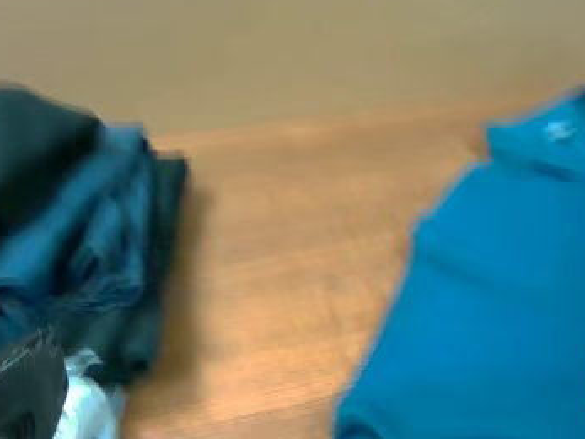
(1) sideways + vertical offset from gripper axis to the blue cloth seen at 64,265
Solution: 14.6 cm to the left, 10.9 cm down
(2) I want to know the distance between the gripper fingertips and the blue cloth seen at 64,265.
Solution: 24.9 cm
